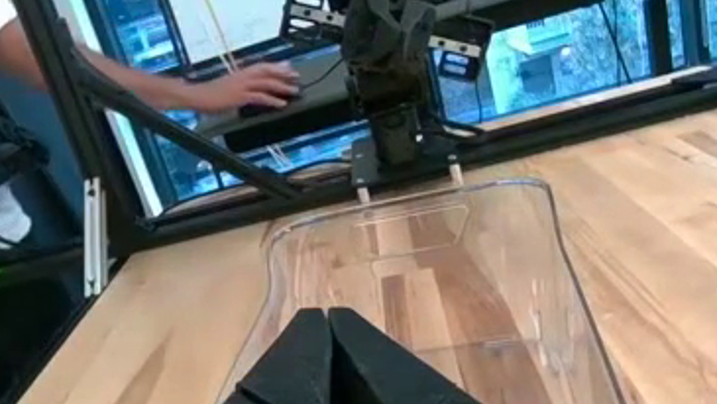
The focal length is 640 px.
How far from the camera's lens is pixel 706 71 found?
806 millimetres

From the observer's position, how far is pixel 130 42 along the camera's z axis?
3.44 m

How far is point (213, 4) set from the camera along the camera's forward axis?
129.03 inches

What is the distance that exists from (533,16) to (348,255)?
27.10 inches

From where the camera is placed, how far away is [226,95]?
1.12 metres

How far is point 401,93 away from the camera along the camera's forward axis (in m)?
0.73

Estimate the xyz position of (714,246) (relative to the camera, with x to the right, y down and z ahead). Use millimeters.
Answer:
(246, 32, 481)

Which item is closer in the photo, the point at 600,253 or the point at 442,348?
the point at 442,348

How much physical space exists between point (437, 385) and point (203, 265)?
0.63 meters

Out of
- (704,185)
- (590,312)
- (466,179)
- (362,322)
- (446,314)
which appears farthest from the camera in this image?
(466,179)

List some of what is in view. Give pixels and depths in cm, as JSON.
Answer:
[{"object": "table", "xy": [162, 342], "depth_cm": 54.1}]

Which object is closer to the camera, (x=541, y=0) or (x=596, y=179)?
(x=596, y=179)

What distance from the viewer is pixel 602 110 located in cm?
78.3

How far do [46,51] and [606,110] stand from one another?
64.7cm

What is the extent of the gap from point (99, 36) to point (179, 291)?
10.569 ft

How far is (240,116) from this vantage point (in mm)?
1133

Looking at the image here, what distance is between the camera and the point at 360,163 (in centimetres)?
79.2

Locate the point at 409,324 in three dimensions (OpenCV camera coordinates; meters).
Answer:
(0.036, 0.090, 0.474)
